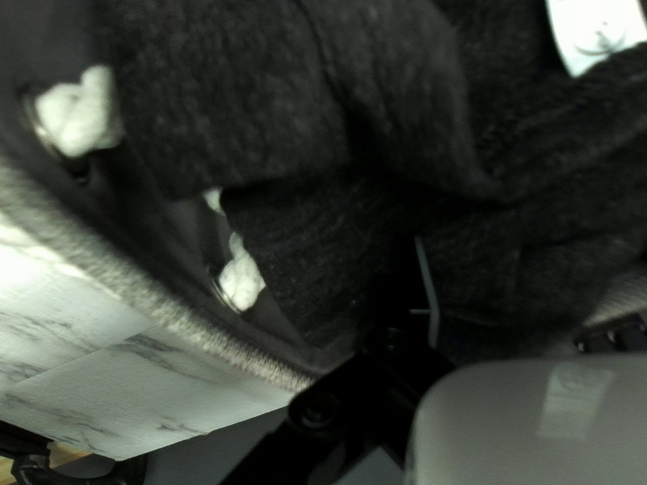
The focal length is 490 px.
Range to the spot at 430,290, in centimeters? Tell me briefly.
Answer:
Seen from the camera, the spot at 430,290 lies at a depth of 11.6 centimeters.
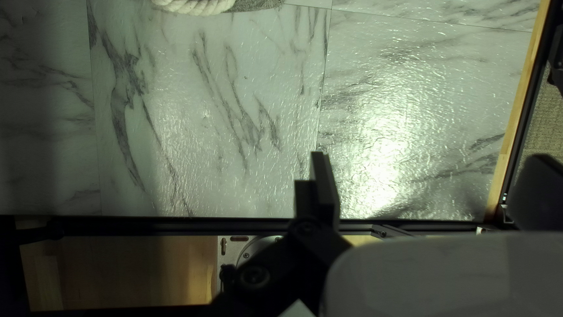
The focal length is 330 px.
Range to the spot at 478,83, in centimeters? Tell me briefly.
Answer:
Seen from the camera, the spot at 478,83 lies at a depth of 50.5 centimeters.
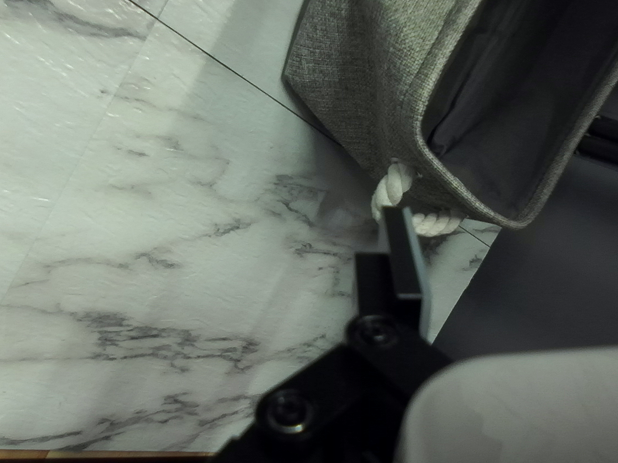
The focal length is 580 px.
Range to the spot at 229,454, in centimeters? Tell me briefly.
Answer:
Seen from the camera, the spot at 229,454 lies at a depth of 9.3 centimeters.
